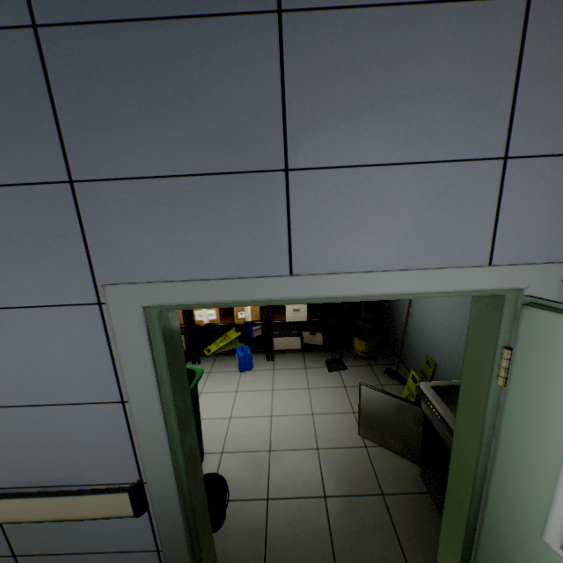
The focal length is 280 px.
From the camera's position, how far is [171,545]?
5.04ft

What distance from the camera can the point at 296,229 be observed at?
1.11 m

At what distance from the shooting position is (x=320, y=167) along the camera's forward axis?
1053mm

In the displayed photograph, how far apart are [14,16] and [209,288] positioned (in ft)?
3.61

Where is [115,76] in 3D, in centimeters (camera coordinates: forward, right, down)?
(97, -57, -71)

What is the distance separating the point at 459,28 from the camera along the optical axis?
0.94 m

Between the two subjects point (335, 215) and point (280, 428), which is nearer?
point (335, 215)

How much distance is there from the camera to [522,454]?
3.86ft

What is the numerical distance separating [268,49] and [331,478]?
3.14 meters

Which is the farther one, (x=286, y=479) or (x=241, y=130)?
(x=286, y=479)

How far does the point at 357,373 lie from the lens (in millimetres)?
4180

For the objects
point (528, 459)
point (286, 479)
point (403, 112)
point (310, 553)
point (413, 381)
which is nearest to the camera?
point (403, 112)

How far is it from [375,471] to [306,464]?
2.12ft

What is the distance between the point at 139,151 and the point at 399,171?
3.18ft

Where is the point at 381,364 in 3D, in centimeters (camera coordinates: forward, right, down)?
(437, 155, 129)

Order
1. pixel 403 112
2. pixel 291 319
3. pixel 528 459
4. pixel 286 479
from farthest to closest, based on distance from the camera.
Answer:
pixel 291 319 → pixel 286 479 → pixel 528 459 → pixel 403 112

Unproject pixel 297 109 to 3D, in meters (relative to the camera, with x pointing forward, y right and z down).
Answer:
(1.00, 0.06, -0.61)

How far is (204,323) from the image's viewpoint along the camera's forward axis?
448 centimetres

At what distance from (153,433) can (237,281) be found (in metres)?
0.87

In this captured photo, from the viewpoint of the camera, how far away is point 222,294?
116 centimetres

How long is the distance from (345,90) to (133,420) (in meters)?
1.64

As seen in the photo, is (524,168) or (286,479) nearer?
(524,168)

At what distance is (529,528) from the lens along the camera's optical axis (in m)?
1.20
